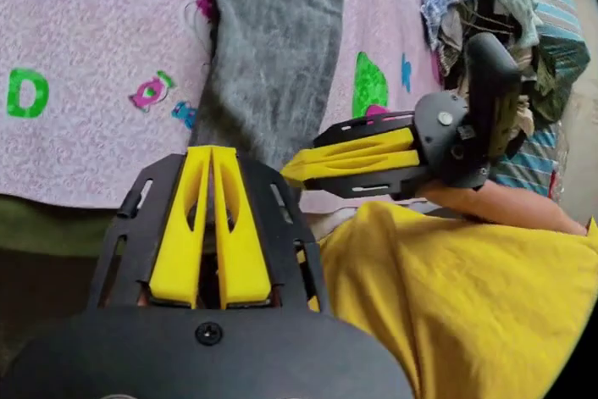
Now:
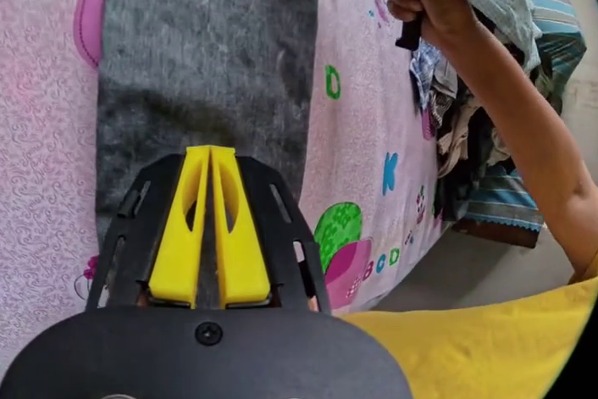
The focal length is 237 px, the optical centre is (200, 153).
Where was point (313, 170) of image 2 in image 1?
[350, 14]
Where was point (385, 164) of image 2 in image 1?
[401, 63]
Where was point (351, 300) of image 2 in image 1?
hidden
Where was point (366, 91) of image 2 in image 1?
out of view
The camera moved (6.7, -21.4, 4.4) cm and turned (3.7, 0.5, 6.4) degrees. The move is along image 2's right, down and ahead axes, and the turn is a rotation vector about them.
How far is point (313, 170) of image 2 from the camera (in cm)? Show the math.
Same point in image 1: (350, 14)
Lens distortion: too large to triangulate
Depth ≈ 22.7 cm
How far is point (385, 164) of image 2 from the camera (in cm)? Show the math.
Same point in image 1: (401, 63)
Lens distortion: too large to triangulate
Depth ≈ 31.6 cm
